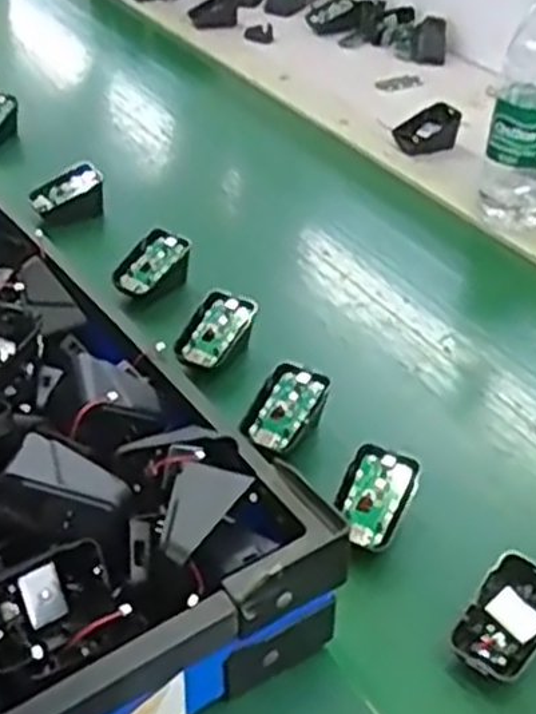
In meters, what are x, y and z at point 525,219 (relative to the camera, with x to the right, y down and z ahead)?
(0.244, -0.129, 0.884)

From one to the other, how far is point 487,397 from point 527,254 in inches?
8.54

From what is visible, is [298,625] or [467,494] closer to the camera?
[298,625]

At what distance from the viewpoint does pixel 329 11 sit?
4.435ft

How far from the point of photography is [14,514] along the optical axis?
45.0 cm

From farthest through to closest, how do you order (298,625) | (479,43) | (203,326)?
(479,43)
(203,326)
(298,625)

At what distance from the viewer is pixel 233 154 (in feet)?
5.561

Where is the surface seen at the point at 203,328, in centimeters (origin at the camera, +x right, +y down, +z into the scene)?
(-5.0, -2.2, 70.2)

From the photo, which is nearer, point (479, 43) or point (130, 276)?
point (130, 276)

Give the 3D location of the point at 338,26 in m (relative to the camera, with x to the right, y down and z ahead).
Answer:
(0.099, -0.467, 1.335)

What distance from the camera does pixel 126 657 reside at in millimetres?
400

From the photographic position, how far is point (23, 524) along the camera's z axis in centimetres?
45.2

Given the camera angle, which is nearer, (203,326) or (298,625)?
(298,625)

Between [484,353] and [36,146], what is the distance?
1.938ft

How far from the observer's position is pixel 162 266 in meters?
0.779

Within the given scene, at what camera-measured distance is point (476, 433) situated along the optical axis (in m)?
0.649

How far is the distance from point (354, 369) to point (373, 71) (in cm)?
66.3

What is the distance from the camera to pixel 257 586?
1.370ft

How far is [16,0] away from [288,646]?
67.90 inches

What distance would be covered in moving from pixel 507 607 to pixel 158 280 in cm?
40.9

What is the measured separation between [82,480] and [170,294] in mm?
341

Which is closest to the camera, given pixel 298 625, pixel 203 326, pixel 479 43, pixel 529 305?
pixel 298 625

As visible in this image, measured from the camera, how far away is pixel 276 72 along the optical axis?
1.241 meters
